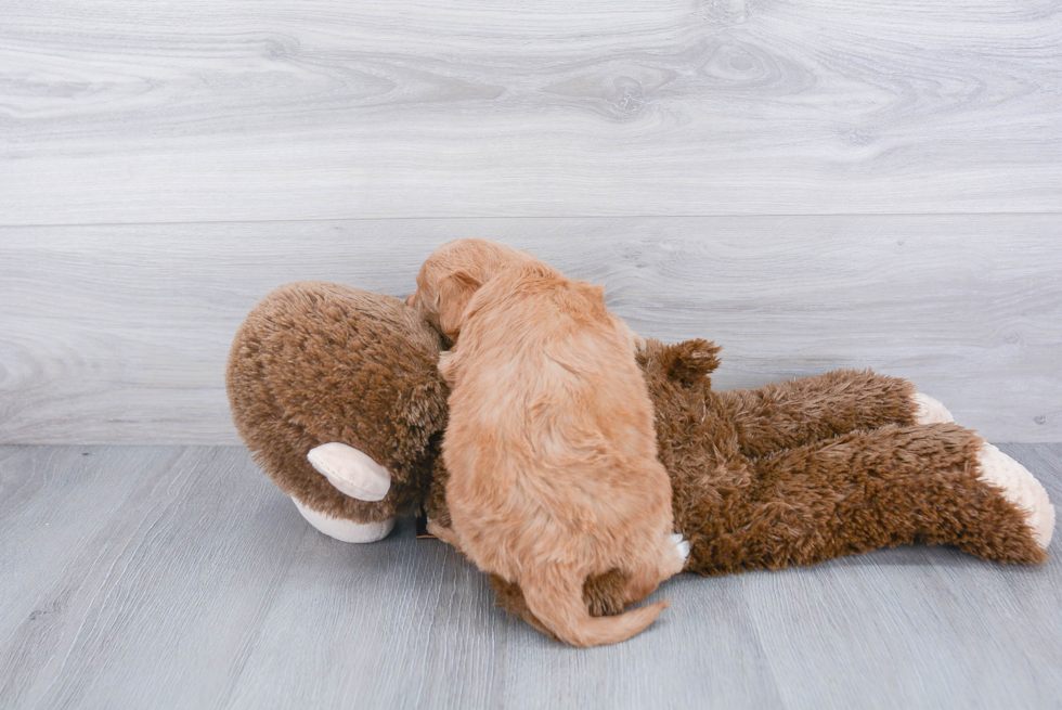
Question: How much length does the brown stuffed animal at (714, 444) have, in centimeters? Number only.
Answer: 55.0

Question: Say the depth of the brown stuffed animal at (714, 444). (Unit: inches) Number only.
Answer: 23.7

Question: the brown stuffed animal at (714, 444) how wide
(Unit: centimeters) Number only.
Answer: 18.5

